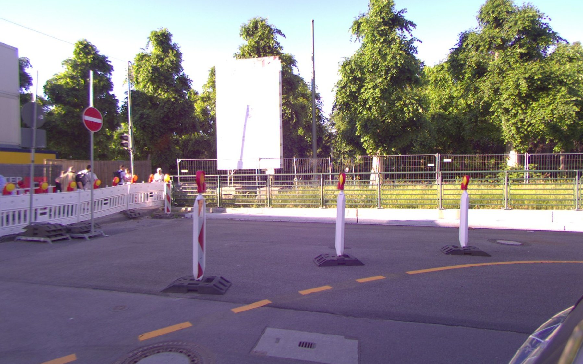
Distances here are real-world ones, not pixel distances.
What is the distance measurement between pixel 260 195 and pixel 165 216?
3.97m

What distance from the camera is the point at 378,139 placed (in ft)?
58.9

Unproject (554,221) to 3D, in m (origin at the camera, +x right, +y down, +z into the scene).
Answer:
(8.01, 1.14, 10.09)

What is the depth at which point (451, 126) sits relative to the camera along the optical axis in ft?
77.9

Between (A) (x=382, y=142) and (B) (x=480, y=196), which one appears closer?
(B) (x=480, y=196)

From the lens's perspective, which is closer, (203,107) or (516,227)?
(516,227)

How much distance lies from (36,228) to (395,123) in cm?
1631

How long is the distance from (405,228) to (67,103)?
24.3 meters

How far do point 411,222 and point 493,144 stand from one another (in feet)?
116

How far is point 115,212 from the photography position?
11.3 metres

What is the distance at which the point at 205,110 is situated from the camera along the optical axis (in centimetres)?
2634

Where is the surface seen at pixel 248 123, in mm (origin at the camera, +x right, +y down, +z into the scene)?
(-1985, -2572, 14564)

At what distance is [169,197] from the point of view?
43.3 feet

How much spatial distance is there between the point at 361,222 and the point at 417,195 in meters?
2.95

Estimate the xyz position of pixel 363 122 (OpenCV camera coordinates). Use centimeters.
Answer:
(377, -303, 1700)

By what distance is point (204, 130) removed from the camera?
28.0 meters

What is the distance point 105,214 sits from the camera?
1103 centimetres

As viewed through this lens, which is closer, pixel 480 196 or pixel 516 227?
pixel 516 227

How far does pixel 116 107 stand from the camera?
18.8 metres

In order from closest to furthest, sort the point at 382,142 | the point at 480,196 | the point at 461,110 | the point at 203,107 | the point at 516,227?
the point at 516,227
the point at 480,196
the point at 382,142
the point at 461,110
the point at 203,107

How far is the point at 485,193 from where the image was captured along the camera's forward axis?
38.0 feet

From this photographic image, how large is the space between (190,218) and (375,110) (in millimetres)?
11001

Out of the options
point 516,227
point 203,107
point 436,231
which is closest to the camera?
point 436,231
